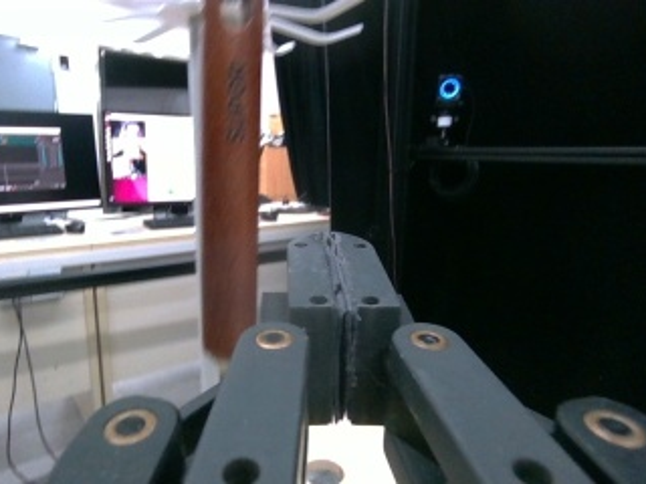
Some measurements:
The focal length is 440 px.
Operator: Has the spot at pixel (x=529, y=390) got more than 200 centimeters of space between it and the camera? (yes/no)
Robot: No.
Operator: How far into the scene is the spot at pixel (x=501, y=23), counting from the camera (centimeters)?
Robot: 121.8 centimeters or so.
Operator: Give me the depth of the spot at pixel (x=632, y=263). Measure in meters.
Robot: Roughly 1.048 meters from the viewpoint.
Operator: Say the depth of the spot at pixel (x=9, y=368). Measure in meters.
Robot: I'd estimate 1.171 meters.
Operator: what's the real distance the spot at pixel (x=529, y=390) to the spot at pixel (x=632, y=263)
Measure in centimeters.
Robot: About 44.9 centimeters, straight-line.
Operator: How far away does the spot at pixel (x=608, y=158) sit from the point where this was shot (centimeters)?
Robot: Roughly 102.8 centimeters from the viewpoint.
